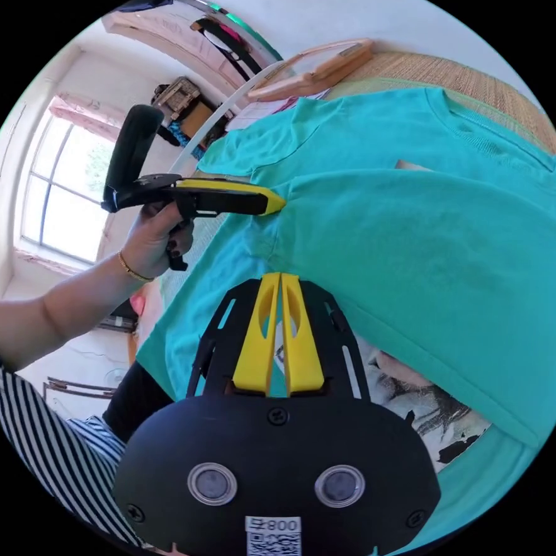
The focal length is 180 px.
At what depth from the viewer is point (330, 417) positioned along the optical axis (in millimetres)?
43

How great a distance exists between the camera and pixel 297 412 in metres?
0.04

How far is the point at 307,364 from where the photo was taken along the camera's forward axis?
0.07m

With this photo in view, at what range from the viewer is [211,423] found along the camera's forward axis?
1.59 inches

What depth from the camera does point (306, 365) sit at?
0.07 meters

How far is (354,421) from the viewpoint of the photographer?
4.1cm

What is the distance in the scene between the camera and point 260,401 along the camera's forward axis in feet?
0.16
